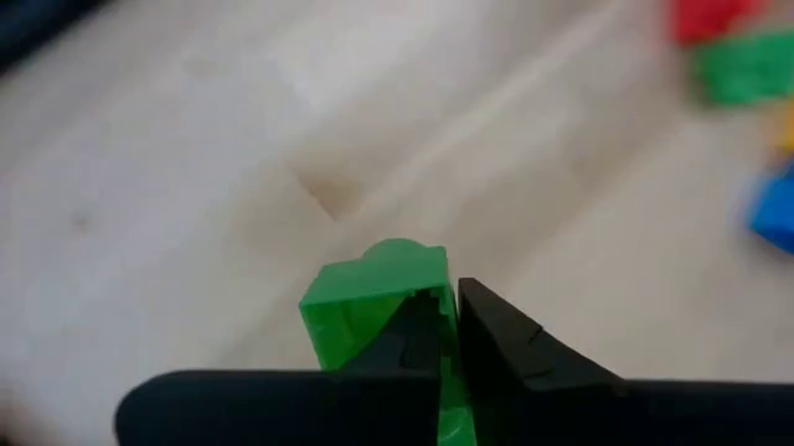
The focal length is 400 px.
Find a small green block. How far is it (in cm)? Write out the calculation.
Position in the image: (742, 66)
Edges: (742, 38), (750, 103)
Apparent size = √((750 - 742)² + (103 - 38)²) = 65 px
Real size ≈ 4.0 cm
Distance = focal length · real size / apparent size = 400 · 4.0 / 65 = 24.6 cm
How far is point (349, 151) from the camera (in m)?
0.216
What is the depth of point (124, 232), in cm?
19.8
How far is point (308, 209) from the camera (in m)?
0.215
